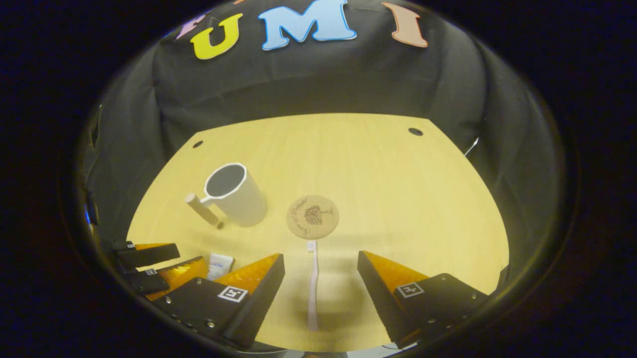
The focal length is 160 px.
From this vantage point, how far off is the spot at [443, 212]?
0.25 m.
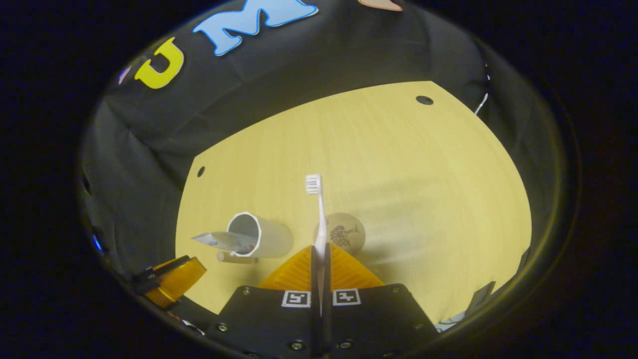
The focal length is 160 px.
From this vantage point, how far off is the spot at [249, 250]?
0.20 m.
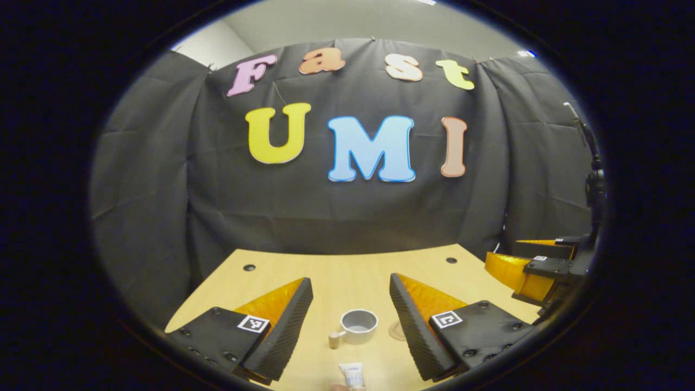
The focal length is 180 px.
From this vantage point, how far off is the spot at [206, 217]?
0.69 m.
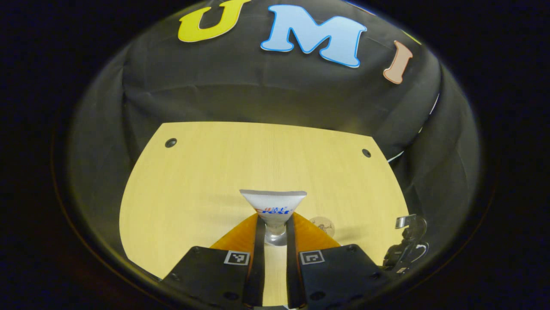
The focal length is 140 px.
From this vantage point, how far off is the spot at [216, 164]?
0.38 m.
